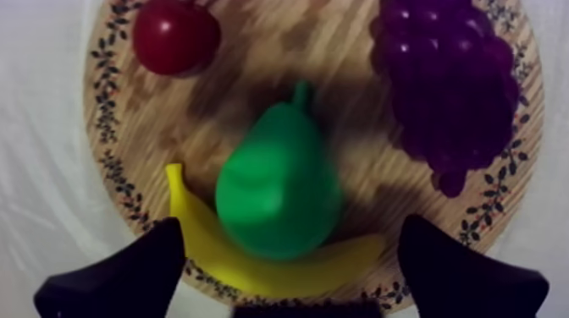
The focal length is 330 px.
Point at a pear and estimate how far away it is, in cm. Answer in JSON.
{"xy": [277, 191], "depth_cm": 15.6}
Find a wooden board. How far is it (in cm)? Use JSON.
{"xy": [162, 119], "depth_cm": 22.3}
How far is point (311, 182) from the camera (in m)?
0.162
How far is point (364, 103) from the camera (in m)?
0.193
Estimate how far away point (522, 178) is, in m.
0.172
